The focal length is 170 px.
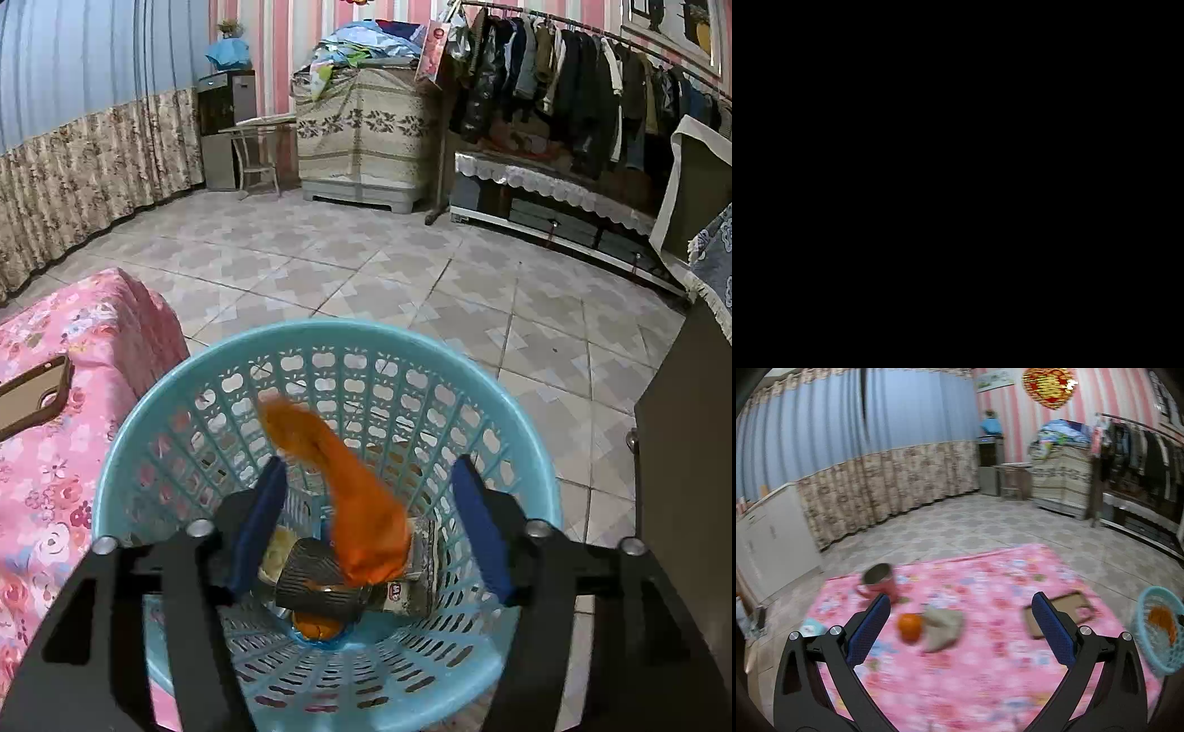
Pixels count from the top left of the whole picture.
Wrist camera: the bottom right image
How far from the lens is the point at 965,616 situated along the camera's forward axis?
0.305 m

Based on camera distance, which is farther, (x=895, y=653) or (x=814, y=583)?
(x=814, y=583)

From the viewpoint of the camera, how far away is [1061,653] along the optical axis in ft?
0.200

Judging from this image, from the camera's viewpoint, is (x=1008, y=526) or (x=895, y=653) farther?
(x=1008, y=526)

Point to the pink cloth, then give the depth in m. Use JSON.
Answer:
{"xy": [987, 675], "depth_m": 0.199}

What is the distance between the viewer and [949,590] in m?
0.370

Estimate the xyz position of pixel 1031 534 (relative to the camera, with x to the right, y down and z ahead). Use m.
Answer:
(0.663, -0.109, 1.516)

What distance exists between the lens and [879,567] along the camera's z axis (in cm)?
36.1

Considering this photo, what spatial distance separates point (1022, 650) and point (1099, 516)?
214.8 cm

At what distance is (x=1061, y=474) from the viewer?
1.633 meters

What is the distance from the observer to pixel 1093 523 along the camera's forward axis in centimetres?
156.7

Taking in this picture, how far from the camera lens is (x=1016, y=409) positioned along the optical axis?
6.482 feet

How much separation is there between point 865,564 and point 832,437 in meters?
1.591

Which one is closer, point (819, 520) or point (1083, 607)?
point (1083, 607)

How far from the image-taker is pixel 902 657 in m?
0.234

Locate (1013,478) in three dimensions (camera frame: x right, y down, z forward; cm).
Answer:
(83.9, -107.2, 248.7)

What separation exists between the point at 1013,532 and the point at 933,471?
1.603m

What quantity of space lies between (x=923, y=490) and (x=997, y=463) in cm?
123.6
